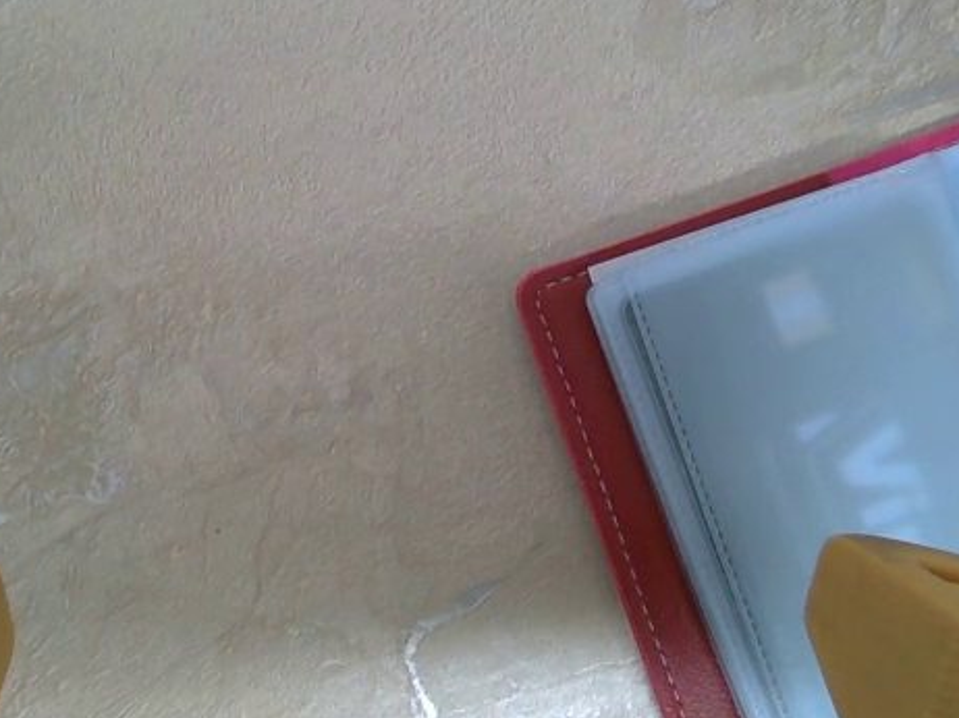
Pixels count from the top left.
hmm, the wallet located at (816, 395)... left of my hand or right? right
